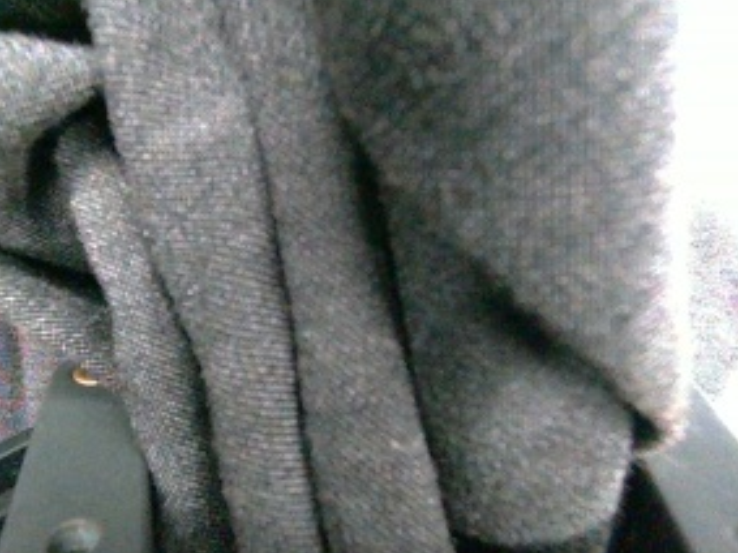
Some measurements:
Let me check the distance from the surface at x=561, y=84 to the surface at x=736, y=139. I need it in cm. About 36.5 centimetres.
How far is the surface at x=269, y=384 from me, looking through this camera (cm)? About 6.1 centimetres.
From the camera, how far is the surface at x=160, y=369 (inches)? About 2.5 inches.
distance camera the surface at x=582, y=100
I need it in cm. About 5.3 centimetres.
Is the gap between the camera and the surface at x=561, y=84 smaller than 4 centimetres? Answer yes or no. No.
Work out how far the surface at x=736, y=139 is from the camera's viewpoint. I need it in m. About 0.355 metres.
